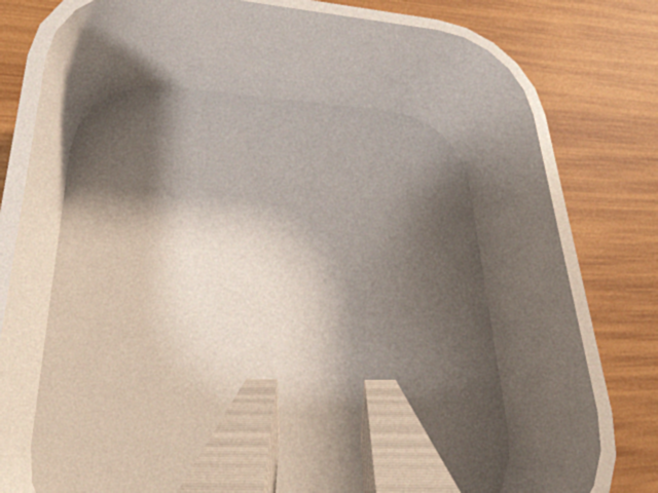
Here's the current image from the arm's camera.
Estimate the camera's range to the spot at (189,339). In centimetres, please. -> 21.4 cm
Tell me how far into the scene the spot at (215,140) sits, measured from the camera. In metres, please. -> 0.248 m
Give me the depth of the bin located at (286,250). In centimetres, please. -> 23.7 cm
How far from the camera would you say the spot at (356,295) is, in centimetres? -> 23.7 cm
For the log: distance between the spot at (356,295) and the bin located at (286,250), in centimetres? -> 3.3 cm
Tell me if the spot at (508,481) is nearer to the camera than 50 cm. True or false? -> true
